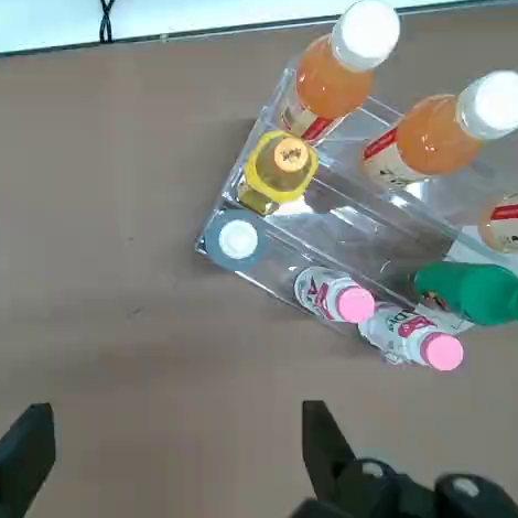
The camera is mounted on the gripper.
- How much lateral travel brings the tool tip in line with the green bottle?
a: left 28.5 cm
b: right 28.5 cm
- b
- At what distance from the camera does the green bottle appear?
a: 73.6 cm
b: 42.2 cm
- b
